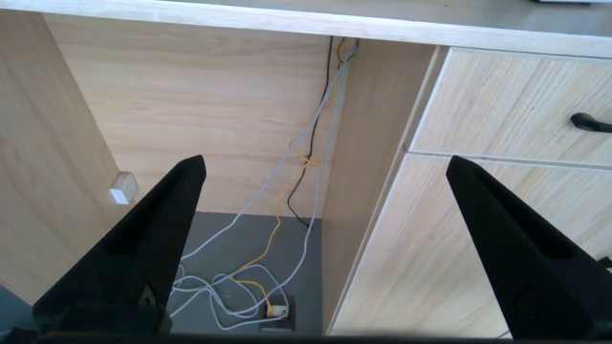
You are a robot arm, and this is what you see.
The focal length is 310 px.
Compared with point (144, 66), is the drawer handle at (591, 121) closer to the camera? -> yes
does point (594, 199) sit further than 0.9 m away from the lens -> no
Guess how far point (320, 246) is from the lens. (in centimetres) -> roughly 125.4 cm
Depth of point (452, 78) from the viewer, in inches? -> roughly 13.2 in
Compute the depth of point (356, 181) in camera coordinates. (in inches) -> roughly 27.1 in
